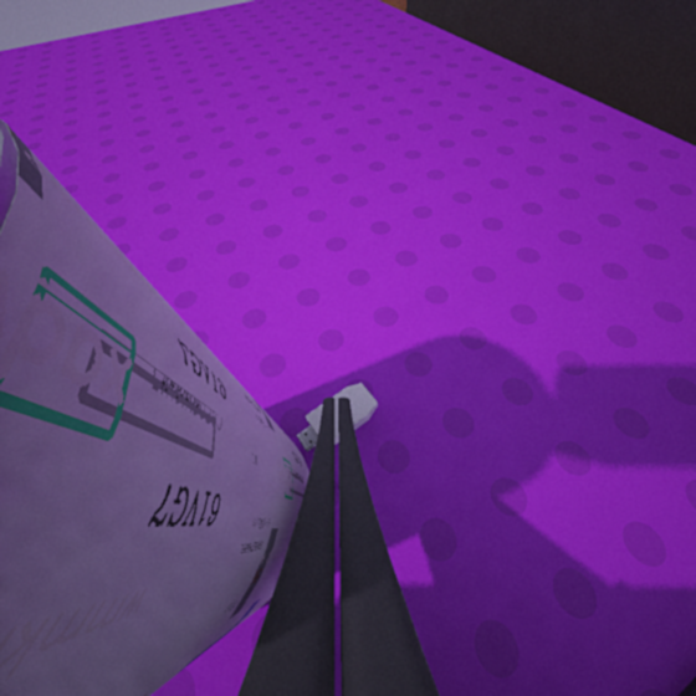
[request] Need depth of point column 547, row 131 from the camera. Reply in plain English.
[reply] 23.9 cm, roughly.
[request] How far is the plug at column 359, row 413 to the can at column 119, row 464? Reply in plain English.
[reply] Close to 10.3 cm.
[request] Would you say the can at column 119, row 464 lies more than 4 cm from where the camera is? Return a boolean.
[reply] false
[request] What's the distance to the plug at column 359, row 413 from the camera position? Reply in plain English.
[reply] I'd estimate 12.2 cm.
